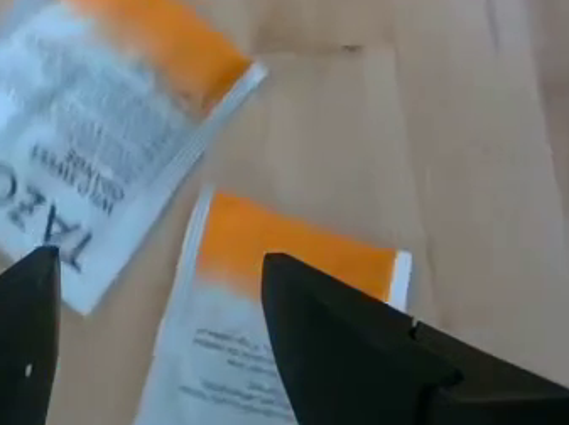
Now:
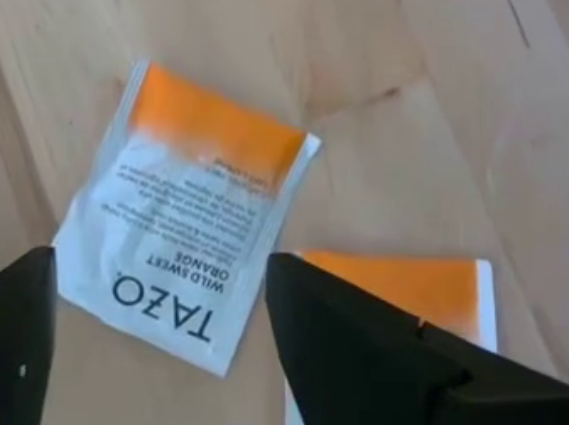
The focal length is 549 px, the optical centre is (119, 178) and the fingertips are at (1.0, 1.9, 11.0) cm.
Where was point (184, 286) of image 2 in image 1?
[67, 195]
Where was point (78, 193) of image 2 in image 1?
out of view
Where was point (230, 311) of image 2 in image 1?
[114, 239]
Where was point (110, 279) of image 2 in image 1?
out of view
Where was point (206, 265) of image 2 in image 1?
[100, 176]
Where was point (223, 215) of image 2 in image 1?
[135, 123]
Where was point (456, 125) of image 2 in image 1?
[406, 101]
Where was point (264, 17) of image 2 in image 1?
out of view
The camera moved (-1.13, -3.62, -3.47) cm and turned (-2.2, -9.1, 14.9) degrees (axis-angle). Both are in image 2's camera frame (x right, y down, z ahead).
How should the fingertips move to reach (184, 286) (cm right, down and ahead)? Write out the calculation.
In image 1: (67, 195)
Lens distortion: small
With the camera's turn undone = (67, 195) rotated by (2.2, 9.1, -14.9) degrees = (157, 176)
Disparity in y = 176 - 286 = -110 px
Pixels from centre = 176 - 178 = -2 px
Depth = (focal length * move down - pixels from centre * move ahead) / disparity = (549 * (-3.62) - (-2) * (-3.47)) / (-110) = (-1987.38 - 6.94) / (-110) = -1994.32 / (-110) = 18.1 cm
Right of the camera = (x - centre x) * depth / focal length = (184 - 119) * 18.1 / 549 = 2.1 cm
Down from the camera = (y - centre y) * depth / focal length = (286 - 178) * 18.1 / 549 = 3.6 cm
From the fingertips = (right, down, depth) - fingertips = (2.1, 3.6, 18.1) - (1.0, 1.9, 11.0) = (1.1, 1.7, 7.1) cm
Between the fingers? no
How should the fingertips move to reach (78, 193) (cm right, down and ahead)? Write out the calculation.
In image 1: out of view, so can't triangulate
Estimated depth ≈ 18.3 cm
Right of the camera = (x - centre x) * depth / focal length = (78 - 119) * 18.3 / 549 = -1.4 cm
Down from the camera = (y - centre y) * depth / focal length = (193 - 178) * 18.3 / 549 = 0.5 cm
From the fingertips = (right, down, depth) - fingertips = (-1.4, 0.5, 18.3) - (1.0, 1.9, 11.0) = (-2.4, -1.4, 7.3) cm
Between the fingers? no
